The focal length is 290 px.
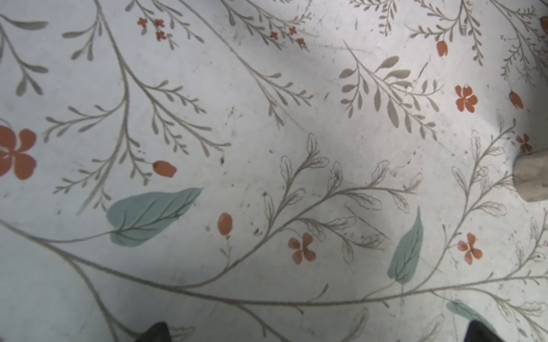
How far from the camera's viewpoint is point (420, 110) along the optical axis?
0.490ft

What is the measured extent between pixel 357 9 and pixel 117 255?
0.16 metres

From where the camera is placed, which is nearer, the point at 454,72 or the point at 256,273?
the point at 256,273

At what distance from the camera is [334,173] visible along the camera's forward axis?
0.440 feet

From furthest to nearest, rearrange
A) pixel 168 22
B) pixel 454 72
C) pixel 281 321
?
pixel 454 72, pixel 168 22, pixel 281 321

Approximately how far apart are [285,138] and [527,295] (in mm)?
145

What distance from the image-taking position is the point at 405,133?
0.14 meters

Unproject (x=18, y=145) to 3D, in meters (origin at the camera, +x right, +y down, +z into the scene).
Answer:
(-0.088, -0.009, 0.118)

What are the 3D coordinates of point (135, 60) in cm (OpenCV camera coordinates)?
(-5.5, -4.3, 13.1)

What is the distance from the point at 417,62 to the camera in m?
0.16

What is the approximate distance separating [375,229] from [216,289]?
2.81 inches

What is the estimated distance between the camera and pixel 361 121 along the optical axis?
142 millimetres

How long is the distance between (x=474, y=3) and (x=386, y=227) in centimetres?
15.4

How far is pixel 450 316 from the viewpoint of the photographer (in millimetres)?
127

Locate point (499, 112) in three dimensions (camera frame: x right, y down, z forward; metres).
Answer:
(0.135, -0.033, 0.158)

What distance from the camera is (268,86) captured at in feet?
0.45

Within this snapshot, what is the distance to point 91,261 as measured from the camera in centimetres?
11.3

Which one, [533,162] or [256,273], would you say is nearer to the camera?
[256,273]

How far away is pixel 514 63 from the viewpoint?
0.17 metres

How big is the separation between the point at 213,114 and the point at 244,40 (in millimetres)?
38

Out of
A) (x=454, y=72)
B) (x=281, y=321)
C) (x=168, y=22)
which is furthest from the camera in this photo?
(x=454, y=72)

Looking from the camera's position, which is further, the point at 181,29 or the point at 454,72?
the point at 454,72

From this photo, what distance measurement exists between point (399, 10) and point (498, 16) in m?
0.08
